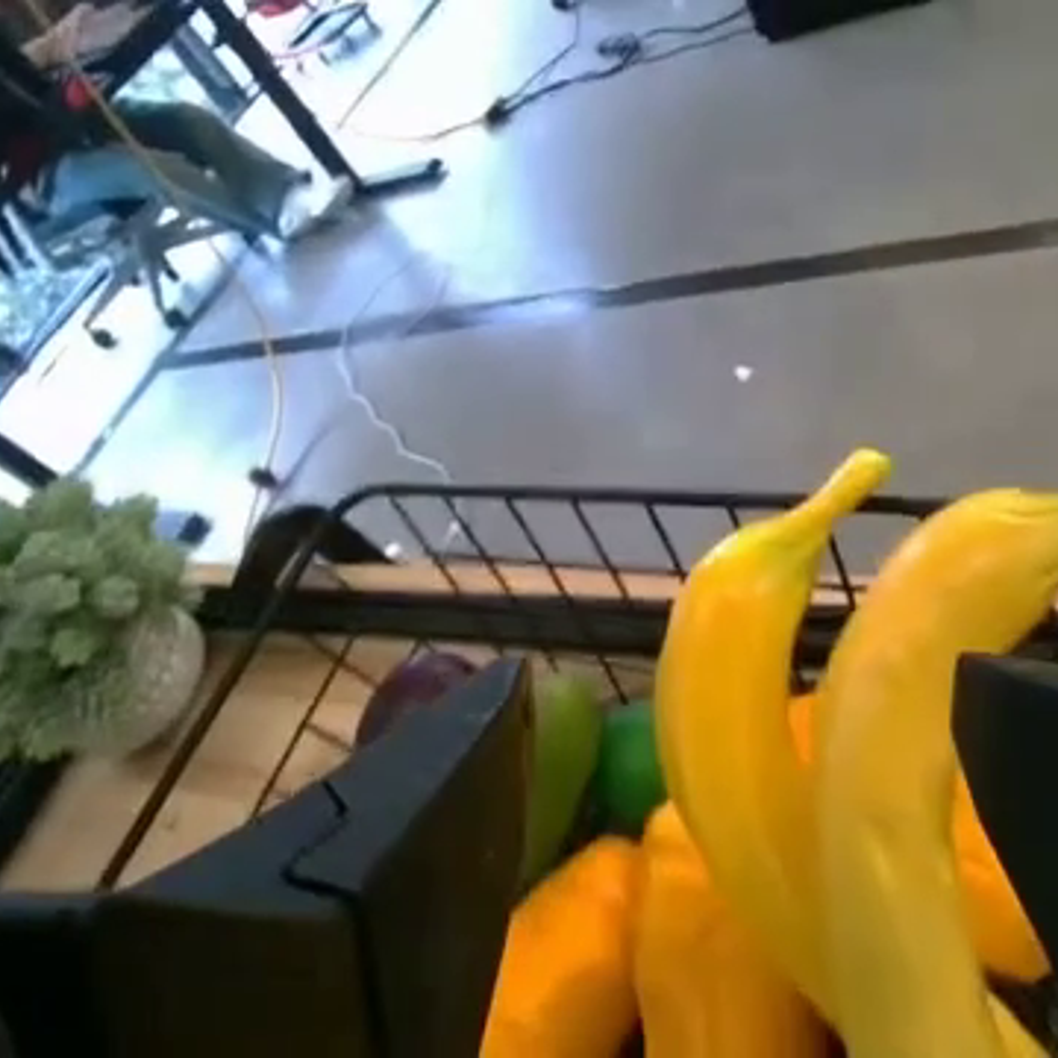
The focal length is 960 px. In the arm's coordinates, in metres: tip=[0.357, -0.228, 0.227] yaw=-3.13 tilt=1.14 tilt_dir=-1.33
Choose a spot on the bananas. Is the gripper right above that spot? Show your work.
Bananas: at (883, 733)
Where the gripper would land: (1000, 1012)
Offset right in the picture: about -0.006 m
Offset up in the picture: about 0.048 m
Picture right, in the arm's axes = (cos(yaw), sin(yaw)) = (cos(-3.13), sin(-3.13)) = (-1.000, -0.012)
Picture up, in the arm's axes = (-sin(yaw), cos(yaw)) = (0.012, -1.000)
Move = offset right * picture right + offset up * picture up = -0.006 * (-1.000, -0.012) + 0.048 * (0.012, -1.000) = (0.007, -0.048) m
New position = tip + move = (0.357, -0.228) + (0.007, -0.048) = (0.364, -0.276) m
Length of the move = sqrt(0.007^2 + (-0.048)^2) = 0.049 m
Lined up (within 0.02 m)? 0.049 >= 0.02, so no
